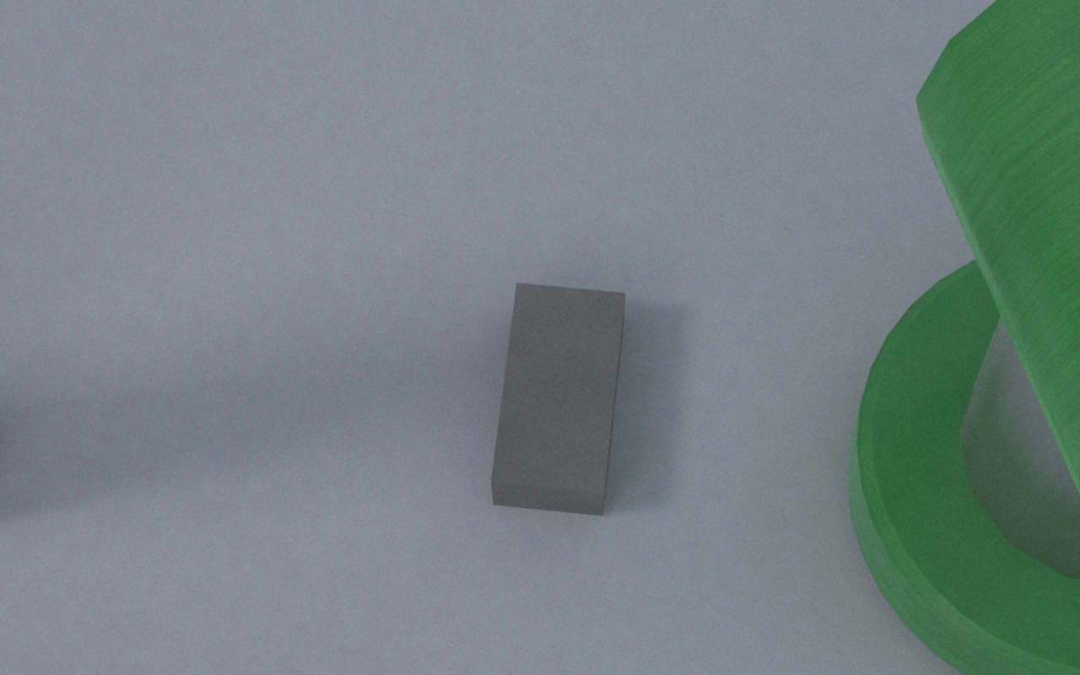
Depth of the block at [558, 399] from the viewer?
26.4 inches
How far is the point at [412, 29] from where the picture was taken?
29.5 inches
Depth of the point at [120, 618] from the viewer?
26.1 inches
Next, the distance between the block at [558, 399] and the point at [862, 641].
4.5 inches
I want to know how far the point at [418, 468] is from the point at [170, 593].
3.3 inches
